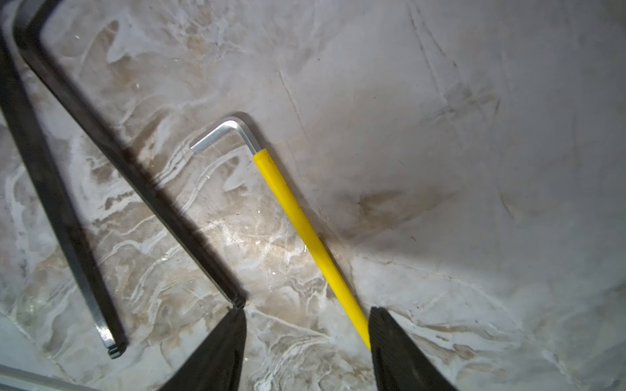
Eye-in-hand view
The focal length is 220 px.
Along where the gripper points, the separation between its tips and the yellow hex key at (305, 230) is forty-eight millimetres.
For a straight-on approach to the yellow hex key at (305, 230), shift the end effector three millimetres to the left and ten millimetres up.
